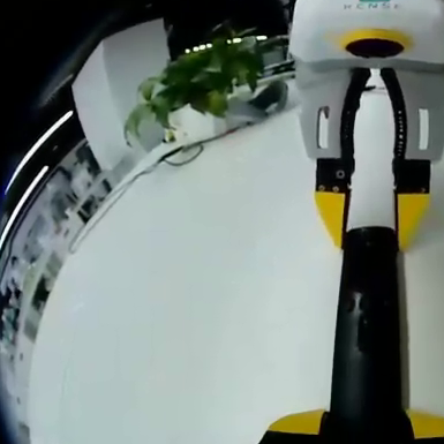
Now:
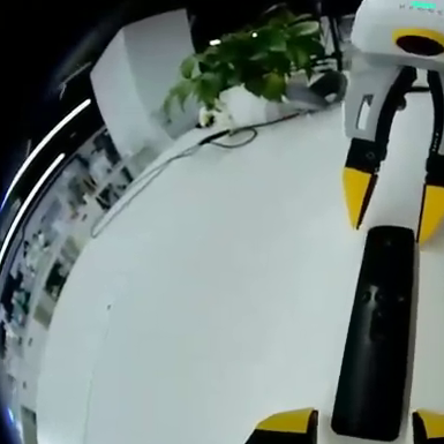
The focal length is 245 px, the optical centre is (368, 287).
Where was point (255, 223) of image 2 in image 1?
[176, 234]
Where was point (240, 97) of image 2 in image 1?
[189, 115]
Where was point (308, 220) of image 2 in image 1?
[209, 229]
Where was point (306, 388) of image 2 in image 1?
[180, 364]
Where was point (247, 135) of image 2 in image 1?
[195, 151]
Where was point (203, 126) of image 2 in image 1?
[167, 141]
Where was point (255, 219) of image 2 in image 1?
[177, 231]
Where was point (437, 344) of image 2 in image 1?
[272, 331]
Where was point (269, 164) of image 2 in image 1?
[200, 179]
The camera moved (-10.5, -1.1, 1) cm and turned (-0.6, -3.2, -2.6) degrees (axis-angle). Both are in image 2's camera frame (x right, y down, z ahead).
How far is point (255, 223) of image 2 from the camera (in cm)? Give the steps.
Match in image 1: (176, 234)
Lens distortion: too large to triangulate
Depth by eye ≈ 23.7 cm
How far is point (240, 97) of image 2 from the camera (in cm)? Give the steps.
Match in image 1: (189, 115)
Lens distortion: too large to triangulate
Depth by eye ≈ 37.7 cm
